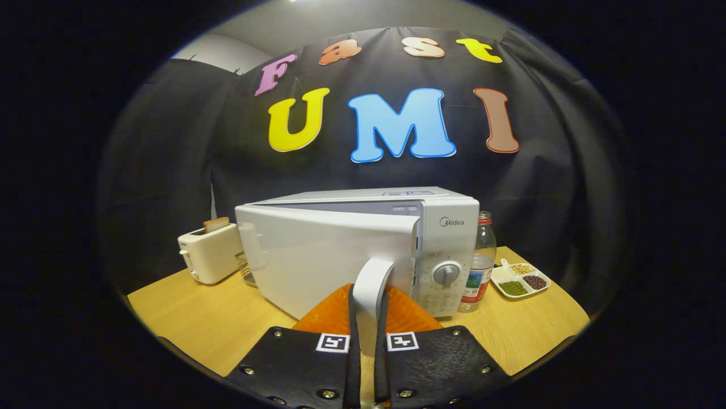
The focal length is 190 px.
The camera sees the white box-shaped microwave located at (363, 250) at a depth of 5.2 inches.
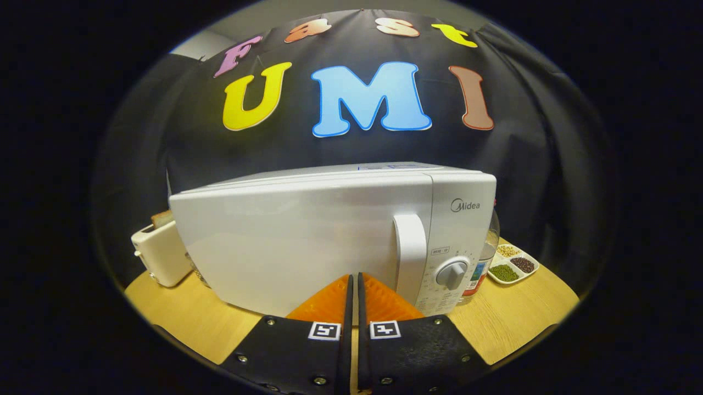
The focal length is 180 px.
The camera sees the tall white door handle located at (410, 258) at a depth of 4.7 inches.
